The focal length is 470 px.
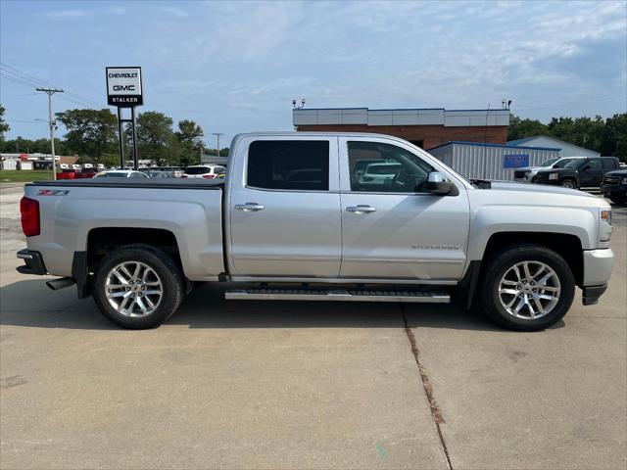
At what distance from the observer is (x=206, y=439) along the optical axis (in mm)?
2947

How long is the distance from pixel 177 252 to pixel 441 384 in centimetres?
292

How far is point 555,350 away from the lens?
4293 mm

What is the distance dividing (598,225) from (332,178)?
8.72 ft

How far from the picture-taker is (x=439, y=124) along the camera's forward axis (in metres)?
34.4

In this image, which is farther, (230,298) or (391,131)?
(391,131)

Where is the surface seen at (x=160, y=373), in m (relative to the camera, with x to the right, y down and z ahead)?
(-1.26, 1.14, 3.85)

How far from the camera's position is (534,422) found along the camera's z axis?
3.12 m

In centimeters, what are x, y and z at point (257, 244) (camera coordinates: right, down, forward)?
(-56, 9, 467)

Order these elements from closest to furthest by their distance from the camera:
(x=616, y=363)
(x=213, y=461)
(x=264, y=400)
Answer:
(x=213, y=461) → (x=264, y=400) → (x=616, y=363)

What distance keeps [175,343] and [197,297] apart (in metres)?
1.53

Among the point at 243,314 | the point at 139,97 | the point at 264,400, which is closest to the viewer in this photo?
the point at 264,400

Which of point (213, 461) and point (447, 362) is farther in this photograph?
point (447, 362)

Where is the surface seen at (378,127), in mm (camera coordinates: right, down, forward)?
(4831, -7954, 34781)

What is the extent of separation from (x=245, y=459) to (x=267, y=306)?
9.26 feet

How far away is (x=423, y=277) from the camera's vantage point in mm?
4750

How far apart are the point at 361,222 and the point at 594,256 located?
232 centimetres

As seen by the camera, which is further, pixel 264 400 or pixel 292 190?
pixel 292 190

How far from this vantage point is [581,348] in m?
4.34

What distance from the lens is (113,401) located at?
3412 millimetres

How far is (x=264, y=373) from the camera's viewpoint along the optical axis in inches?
151

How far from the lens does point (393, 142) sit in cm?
481

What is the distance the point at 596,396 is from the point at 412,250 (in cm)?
191
